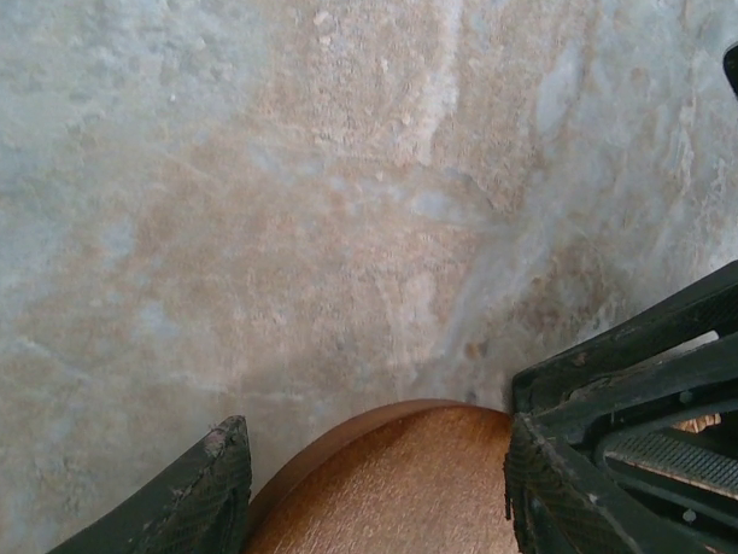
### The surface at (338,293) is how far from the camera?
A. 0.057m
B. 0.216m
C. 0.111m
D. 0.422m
C

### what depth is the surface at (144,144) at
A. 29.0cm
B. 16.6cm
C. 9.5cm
C

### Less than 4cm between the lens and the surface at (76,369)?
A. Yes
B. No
B

